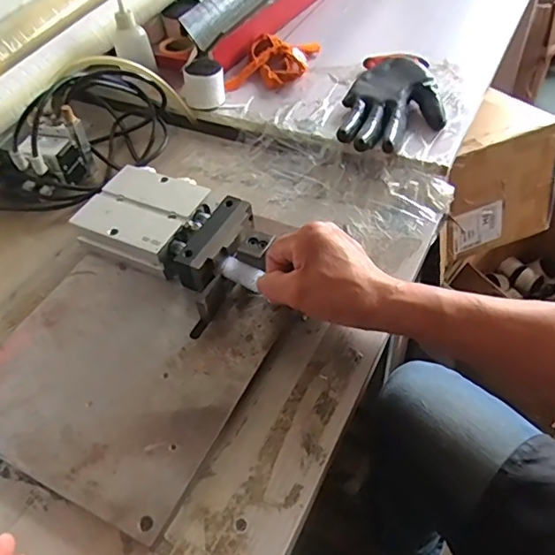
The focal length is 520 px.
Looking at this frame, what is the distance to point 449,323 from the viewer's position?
39.2 cm

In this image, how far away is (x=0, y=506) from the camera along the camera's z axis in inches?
15.44

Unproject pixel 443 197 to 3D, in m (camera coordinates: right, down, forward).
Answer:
(0.178, -0.086, 0.564)

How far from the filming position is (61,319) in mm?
489

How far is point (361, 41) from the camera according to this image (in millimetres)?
927

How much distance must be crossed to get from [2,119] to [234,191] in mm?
296

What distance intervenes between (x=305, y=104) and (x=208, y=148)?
0.457 feet

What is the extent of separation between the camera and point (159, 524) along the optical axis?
36.8 centimetres

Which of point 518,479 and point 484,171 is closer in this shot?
point 518,479

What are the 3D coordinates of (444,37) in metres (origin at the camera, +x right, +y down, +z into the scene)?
(0.293, -0.422, 0.923)

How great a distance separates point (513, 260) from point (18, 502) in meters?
1.139

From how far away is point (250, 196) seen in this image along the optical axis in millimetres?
600

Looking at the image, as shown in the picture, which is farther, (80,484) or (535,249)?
(535,249)

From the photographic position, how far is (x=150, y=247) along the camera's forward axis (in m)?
0.488

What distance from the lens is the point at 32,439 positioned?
1.364 feet

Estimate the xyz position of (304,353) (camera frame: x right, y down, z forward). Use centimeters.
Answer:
(2.4, 6.7, 45.8)

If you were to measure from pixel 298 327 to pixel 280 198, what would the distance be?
180 mm

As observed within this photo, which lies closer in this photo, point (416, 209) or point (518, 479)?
point (518, 479)

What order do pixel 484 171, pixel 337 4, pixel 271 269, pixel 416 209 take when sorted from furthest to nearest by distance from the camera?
1. pixel 337 4
2. pixel 484 171
3. pixel 416 209
4. pixel 271 269

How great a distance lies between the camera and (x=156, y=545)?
36.4 centimetres

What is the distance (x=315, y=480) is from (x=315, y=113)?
1.478 feet

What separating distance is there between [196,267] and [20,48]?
0.456m

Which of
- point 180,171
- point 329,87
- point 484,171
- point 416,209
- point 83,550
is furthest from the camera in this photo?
point 484,171
